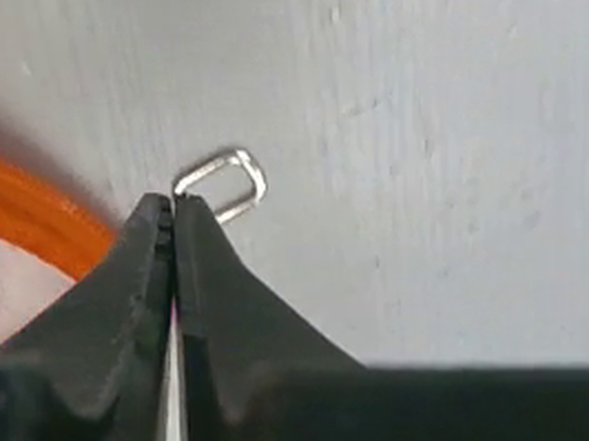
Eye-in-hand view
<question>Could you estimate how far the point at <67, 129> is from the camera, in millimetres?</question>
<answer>215 millimetres.</answer>
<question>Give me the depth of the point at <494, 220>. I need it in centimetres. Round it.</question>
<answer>24 centimetres.</answer>
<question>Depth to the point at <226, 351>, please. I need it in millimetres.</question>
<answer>83 millimetres.</answer>
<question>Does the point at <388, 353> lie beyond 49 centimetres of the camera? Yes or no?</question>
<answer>No.</answer>
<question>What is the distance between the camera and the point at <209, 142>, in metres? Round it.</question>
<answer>0.22 metres.</answer>
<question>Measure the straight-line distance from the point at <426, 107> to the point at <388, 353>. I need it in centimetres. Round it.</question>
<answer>7 centimetres.</answer>
